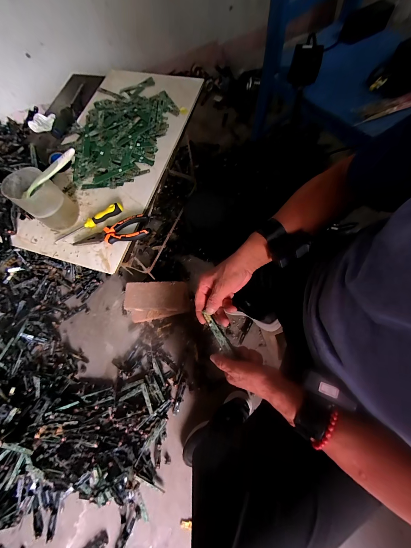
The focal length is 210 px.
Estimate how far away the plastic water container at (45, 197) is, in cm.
42.8
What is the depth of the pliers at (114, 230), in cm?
44.6
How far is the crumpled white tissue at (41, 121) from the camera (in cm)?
59.0
